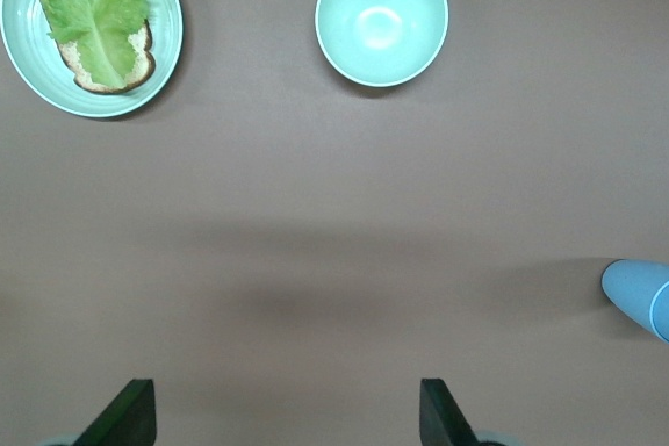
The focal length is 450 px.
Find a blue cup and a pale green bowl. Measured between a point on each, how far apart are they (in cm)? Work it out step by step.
Blue cup: at (647, 289), depth ≈ 46.8 cm
Pale green bowl: at (381, 5), depth ≈ 49.0 cm
Gap in the image plane ≈ 41.4 cm
Depth gap = 49.0 - 46.8 = 2.2 cm
Distance = √(gap in the image plane² + depth gap²) = √(41.4² + 2.2²) = 41.5 cm
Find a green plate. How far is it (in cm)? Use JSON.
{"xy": [30, 48], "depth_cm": 50.1}
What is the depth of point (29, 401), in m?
0.59
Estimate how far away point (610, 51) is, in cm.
50.9
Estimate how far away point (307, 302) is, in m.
0.56
